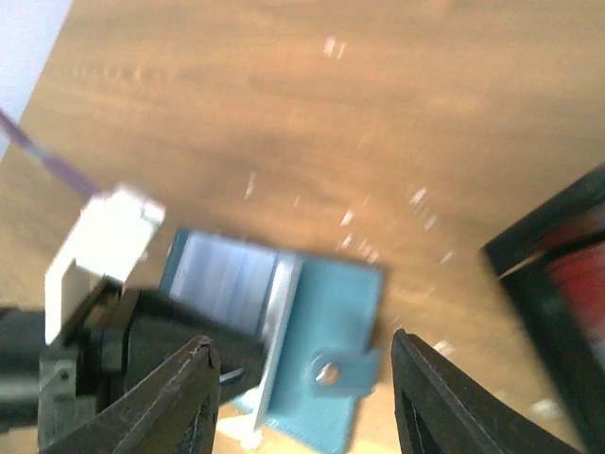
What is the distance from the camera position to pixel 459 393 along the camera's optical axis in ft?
0.206

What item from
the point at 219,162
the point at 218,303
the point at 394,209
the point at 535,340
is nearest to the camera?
the point at 535,340

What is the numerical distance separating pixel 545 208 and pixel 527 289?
0.036 metres

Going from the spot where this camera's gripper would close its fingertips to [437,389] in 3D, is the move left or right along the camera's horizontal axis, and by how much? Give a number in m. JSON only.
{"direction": "right", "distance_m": 0.023}

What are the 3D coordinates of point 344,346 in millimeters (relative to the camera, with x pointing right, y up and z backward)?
(23, -68, -213)

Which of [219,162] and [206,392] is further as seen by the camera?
[219,162]

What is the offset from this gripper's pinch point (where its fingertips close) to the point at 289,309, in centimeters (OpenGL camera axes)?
(-0.9, -1.8, -13.8)

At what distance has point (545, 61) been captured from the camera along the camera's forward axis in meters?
0.204

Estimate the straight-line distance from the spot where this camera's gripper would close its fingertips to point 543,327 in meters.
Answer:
0.104

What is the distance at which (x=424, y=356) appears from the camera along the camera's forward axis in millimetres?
78

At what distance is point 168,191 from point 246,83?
11.4cm

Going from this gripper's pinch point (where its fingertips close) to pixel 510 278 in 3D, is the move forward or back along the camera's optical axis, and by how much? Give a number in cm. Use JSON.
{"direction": "forward", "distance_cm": 5.8}

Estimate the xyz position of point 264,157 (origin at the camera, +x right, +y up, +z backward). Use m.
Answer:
(-0.030, 0.054, -0.281)

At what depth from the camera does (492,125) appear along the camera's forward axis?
0.209 metres

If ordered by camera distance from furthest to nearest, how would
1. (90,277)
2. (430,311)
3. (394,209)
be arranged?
(394,209)
(430,311)
(90,277)

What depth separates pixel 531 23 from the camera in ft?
0.698

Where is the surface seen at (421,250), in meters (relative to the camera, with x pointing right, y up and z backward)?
(0.067, -0.012, -0.210)

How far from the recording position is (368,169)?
23.8cm

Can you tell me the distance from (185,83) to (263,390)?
28.2cm

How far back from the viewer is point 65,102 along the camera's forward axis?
0.454 m

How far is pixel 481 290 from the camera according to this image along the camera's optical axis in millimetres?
191

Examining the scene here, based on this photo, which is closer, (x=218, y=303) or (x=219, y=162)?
(x=218, y=303)

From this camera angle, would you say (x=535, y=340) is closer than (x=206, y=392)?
No

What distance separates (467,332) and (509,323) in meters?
0.020

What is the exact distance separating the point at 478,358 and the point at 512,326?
23 mm

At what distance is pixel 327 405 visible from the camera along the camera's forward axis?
0.687 feet

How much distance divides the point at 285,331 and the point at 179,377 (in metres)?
0.165
